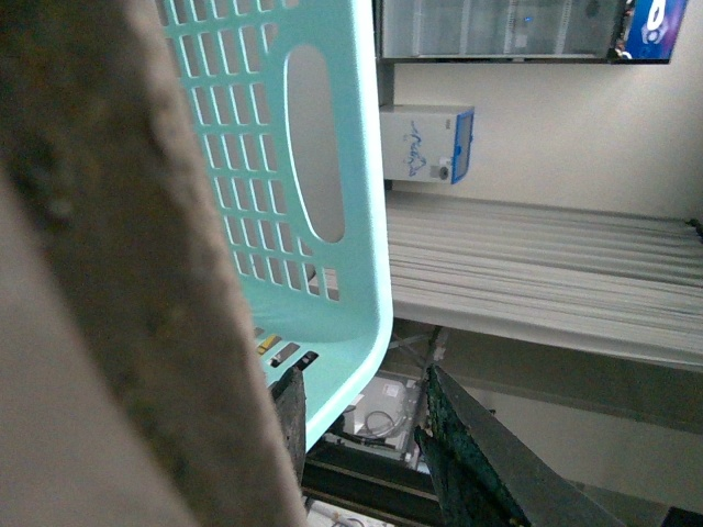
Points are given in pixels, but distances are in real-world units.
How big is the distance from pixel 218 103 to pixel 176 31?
4.4 centimetres

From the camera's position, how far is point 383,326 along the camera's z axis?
27.3cm

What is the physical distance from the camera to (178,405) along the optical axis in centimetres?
6.2

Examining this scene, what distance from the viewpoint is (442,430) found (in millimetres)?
83

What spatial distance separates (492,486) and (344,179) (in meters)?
0.191

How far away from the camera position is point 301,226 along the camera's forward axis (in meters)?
0.269

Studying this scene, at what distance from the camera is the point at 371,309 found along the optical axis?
0.888 feet

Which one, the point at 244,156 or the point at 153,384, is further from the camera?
the point at 244,156

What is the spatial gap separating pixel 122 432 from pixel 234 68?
0.235 m

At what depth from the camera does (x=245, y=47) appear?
239 mm

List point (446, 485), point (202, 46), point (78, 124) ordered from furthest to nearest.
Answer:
1. point (202, 46)
2. point (446, 485)
3. point (78, 124)

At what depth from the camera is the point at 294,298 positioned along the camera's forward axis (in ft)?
0.987

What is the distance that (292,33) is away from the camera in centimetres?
21.2

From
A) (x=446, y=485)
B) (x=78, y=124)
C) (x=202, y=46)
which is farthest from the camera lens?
(x=202, y=46)

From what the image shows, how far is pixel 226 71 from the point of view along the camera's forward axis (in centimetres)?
24.3

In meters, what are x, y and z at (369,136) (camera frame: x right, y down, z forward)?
(0.010, -0.067, 0.220)

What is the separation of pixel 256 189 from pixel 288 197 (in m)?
0.028

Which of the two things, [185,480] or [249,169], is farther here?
[249,169]

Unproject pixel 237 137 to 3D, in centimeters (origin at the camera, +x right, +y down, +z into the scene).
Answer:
(-6.8, -7.9, 26.3)

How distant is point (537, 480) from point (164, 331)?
0.057 meters

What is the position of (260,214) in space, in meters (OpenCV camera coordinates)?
(-0.057, -0.035, 0.281)

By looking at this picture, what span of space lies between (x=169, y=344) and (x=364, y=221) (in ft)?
0.615

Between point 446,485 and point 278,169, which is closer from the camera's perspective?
point 446,485
